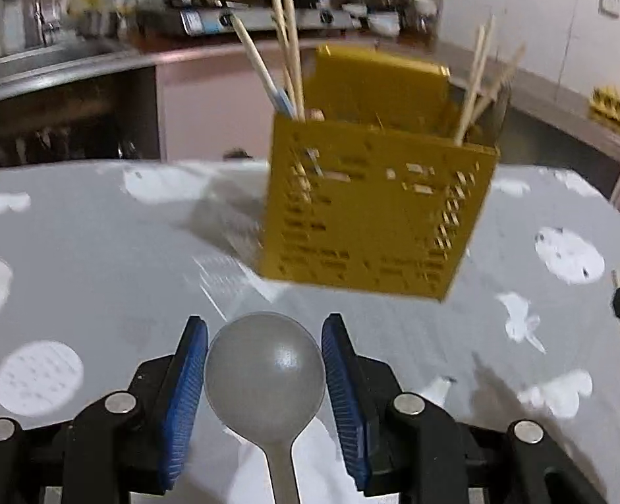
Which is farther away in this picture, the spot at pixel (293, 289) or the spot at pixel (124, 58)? the spot at pixel (124, 58)
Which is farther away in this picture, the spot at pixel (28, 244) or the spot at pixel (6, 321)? the spot at pixel (28, 244)
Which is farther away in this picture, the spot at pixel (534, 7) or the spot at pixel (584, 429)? the spot at pixel (534, 7)
